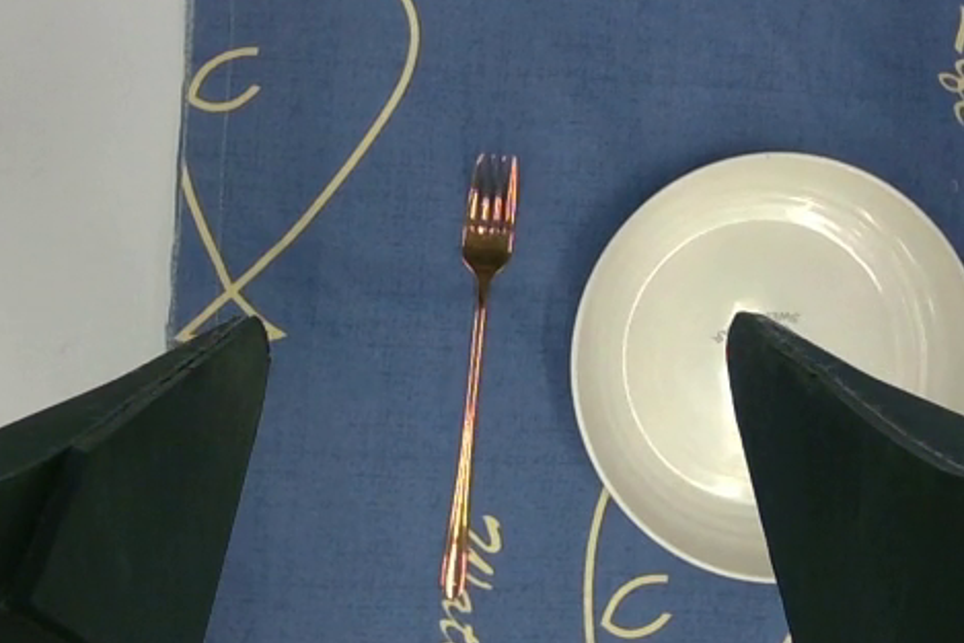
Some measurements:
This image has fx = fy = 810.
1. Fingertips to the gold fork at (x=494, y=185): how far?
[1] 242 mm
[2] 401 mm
[1] 242 mm
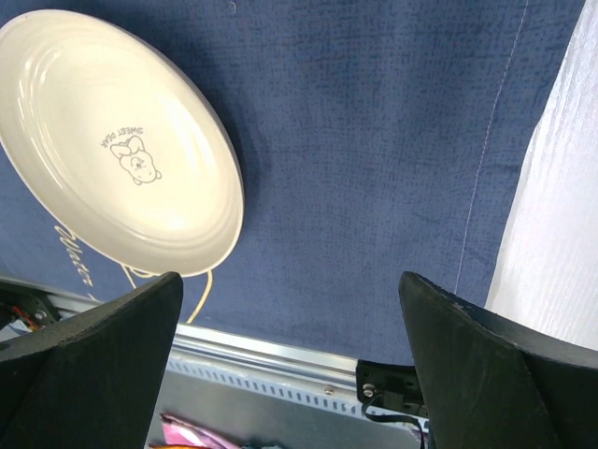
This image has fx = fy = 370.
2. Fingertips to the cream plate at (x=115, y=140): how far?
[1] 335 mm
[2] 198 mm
[2] 198 mm
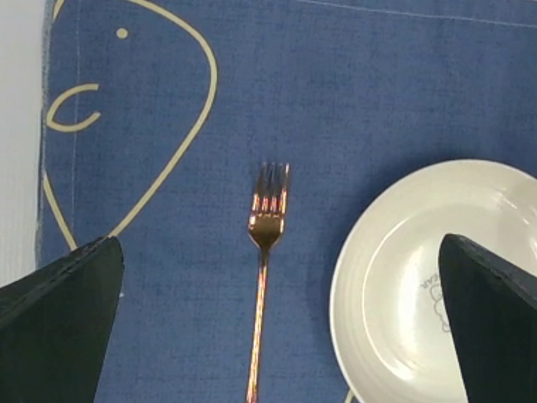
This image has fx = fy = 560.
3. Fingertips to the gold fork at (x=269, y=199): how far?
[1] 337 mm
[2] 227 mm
[2] 227 mm
